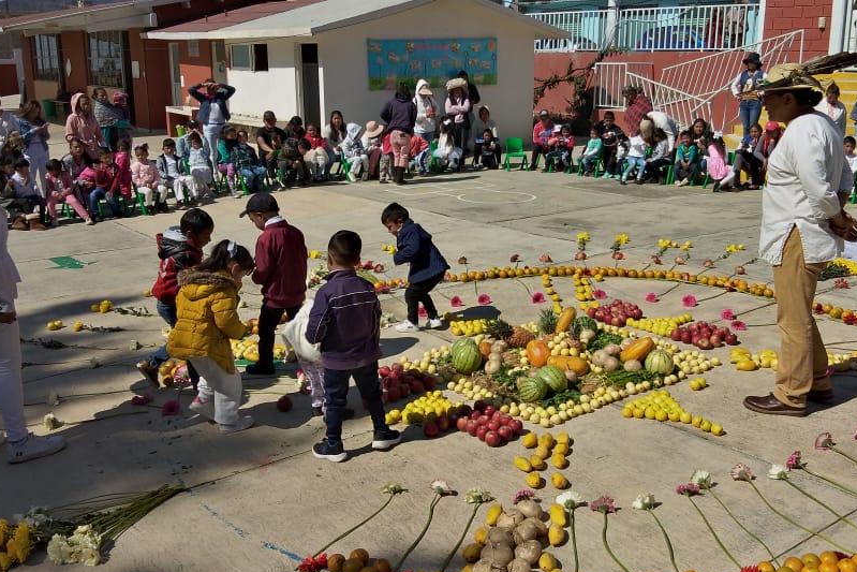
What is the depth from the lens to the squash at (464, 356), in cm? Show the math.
Opposite edges: (466, 337), (466, 375)
Actual span parallel to the image plane ≈ 29.5 cm
Apparent span = 375 - 337 = 38 px
Focal length ≈ 850 px
Depth = focal length × actual span / apparent span = 850 × 29.5 / 38 = 659.9 cm
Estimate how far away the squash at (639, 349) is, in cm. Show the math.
Opposite edges: (623, 361), (652, 338)
Actual span parallel to the image plane ≈ 28.4 cm
Apparent span = √((652 - 623)² + (361 - 338)²) = 37 px
Depth = focal length × actual span / apparent span = 850 × 28.4 / 37 = 652.4 cm
